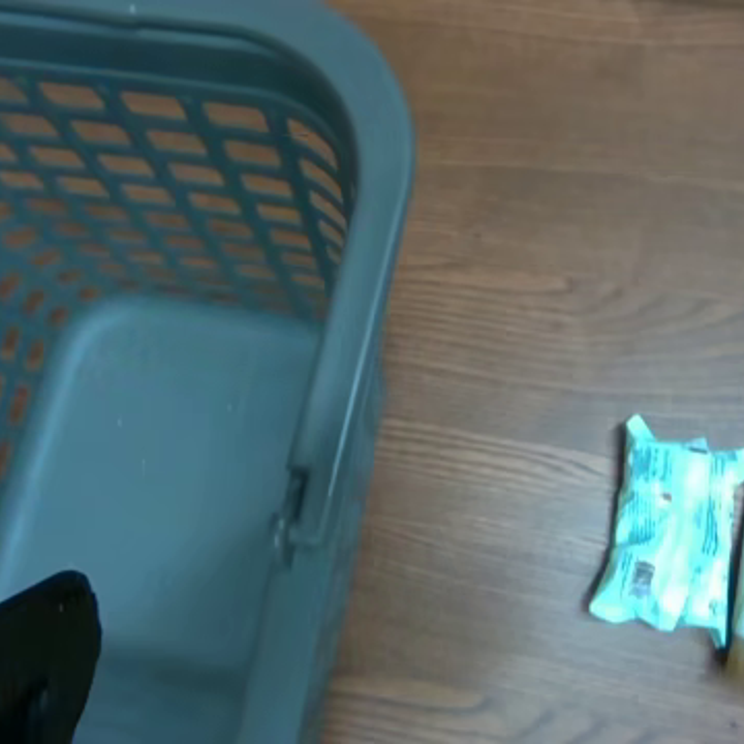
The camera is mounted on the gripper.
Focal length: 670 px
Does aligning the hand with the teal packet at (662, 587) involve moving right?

yes

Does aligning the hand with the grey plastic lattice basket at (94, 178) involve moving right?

no

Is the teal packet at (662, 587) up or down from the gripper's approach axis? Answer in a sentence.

For pointing at the teal packet at (662, 587), the required vertical shift in the gripper frame is down.

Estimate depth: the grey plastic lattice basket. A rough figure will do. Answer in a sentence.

The grey plastic lattice basket is at a depth of 324 mm.

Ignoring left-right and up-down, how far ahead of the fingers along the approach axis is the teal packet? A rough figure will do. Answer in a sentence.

For the fingertips to be even with the teal packet, the arm must advance 231 mm.

